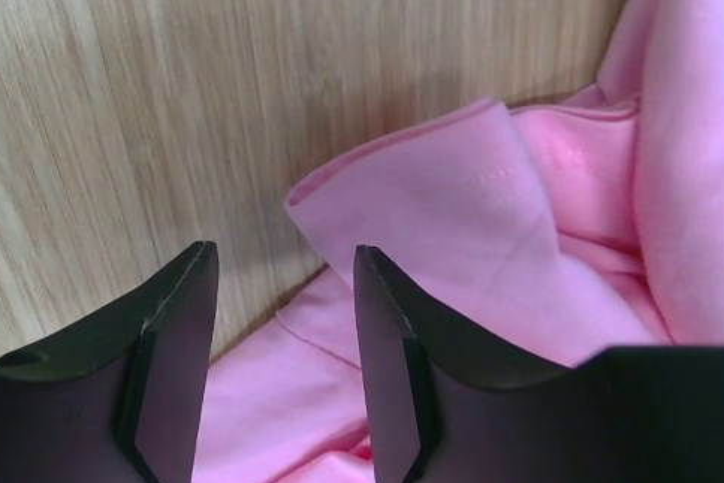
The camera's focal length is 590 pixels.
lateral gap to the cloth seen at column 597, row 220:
Right by 9.5cm.
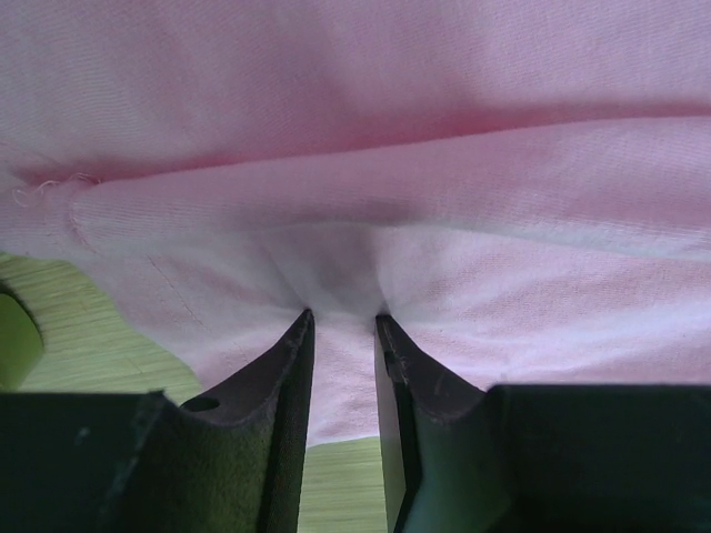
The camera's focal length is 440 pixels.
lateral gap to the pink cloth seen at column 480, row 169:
Right by 3.5cm.
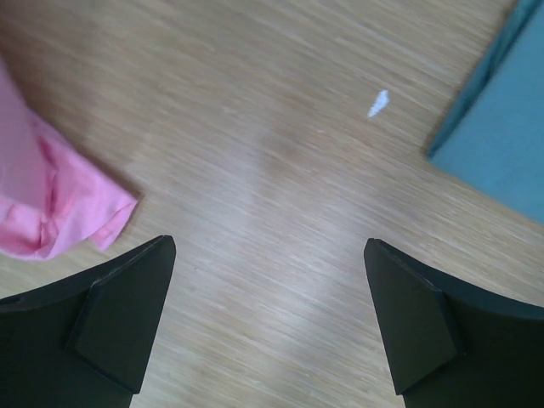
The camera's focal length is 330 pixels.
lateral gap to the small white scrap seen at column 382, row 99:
Right by 10.9cm.
